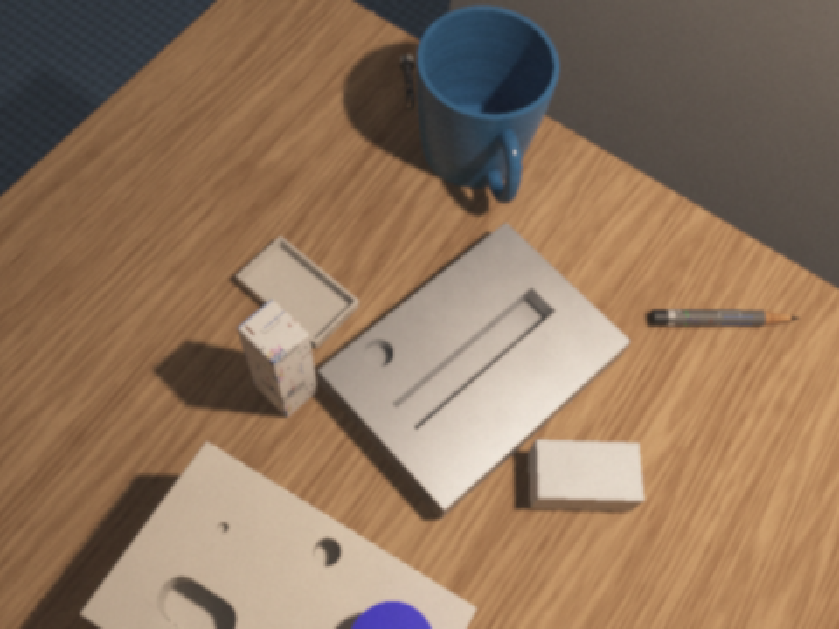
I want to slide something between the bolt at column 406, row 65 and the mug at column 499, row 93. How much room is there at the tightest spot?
1.2 cm
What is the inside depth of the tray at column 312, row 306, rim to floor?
0.8 cm
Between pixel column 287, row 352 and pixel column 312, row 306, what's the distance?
10.9 cm
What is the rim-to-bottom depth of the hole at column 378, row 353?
0.9 cm
